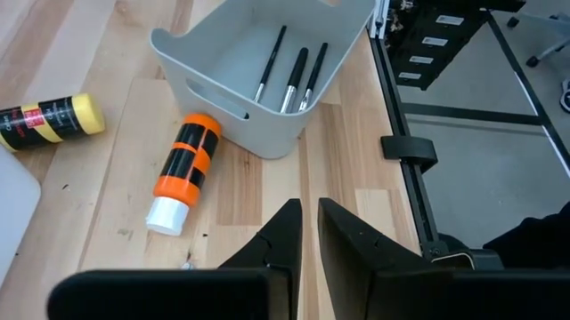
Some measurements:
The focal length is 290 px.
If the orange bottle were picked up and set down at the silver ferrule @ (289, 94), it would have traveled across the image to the right.
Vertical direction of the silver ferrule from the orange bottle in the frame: up
